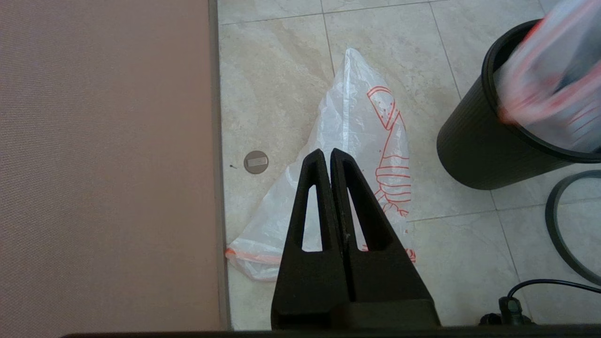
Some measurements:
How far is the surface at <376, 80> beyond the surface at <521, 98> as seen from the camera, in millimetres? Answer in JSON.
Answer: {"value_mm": 149}
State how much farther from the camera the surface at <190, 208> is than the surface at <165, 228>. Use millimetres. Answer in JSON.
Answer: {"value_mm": 83}
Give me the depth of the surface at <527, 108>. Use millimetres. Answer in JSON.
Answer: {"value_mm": 423}
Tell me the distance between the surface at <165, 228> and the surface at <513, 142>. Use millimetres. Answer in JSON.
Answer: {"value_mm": 514}
